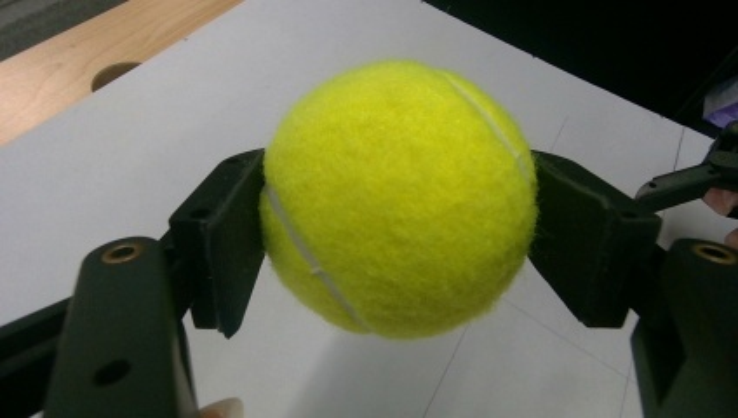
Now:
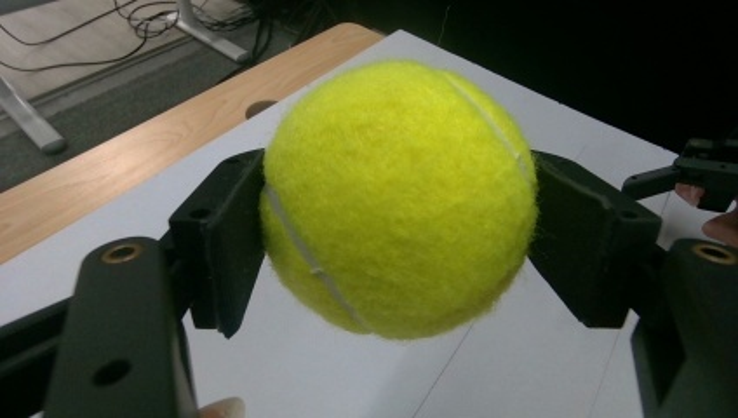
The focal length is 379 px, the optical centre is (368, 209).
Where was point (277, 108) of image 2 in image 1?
[133, 77]
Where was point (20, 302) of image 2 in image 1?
out of view
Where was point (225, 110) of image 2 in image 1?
[58, 80]
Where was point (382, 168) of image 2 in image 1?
moved
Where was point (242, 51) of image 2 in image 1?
out of view
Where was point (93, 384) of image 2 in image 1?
on the gripper
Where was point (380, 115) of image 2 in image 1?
moved
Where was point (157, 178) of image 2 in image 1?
out of view
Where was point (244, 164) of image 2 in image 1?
on the gripper
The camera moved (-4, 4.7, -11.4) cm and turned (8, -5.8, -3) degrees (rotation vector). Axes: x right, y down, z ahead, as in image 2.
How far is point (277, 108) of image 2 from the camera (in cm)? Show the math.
In image 1: (133, 77)
Lens distortion: small
Corrected for the turn = (133, 77) rotated by (-8, 5.8, 3) degrees = (196, 129)
Parallax in x = 196 - 277 = -81 px
Pixels from centre = 196 - 368 = -172 px
Depth = (focal length × move right - pixels from centre × move ahead) / parallax = (379 × (-4) - (-172) × (-11.4)) / (-81) = (-1516 - 1960.8) / (-81) = -3476.8 / (-81) = 42.9 cm
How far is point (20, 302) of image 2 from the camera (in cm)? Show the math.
In image 1: out of view, so can't triangulate
Depth ≈ 25.9 cm
